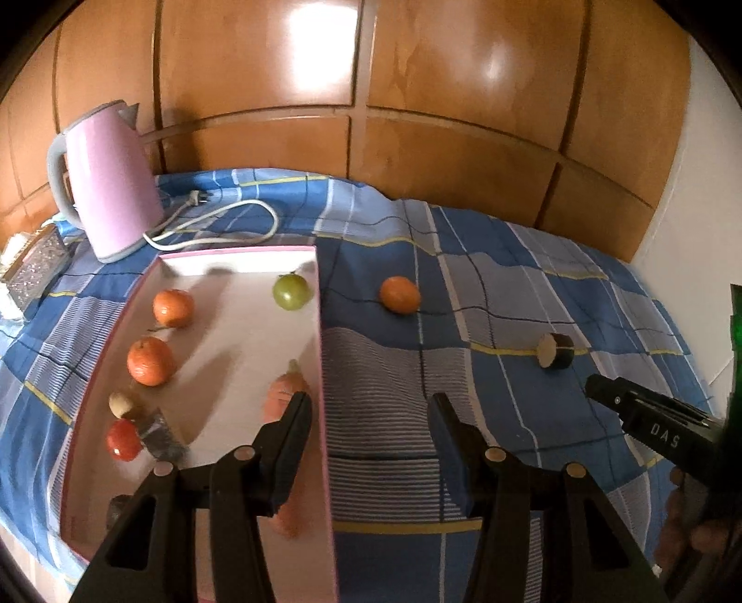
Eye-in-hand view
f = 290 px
Prompt: Sliding the pink-rimmed white box @ (255, 332) straight sideways out of the frame, which way is the longer trip, right or left?
Response: right

Prompt: Is a rightward sweep from the image centre the one that risks meeting the pink-rimmed white box @ (255, 332)?
Response: no

Prompt: If the camera pans steadily, which direction, right or left, keeps the blue plaid cloth @ (510, 288) in view the longest?
Response: right

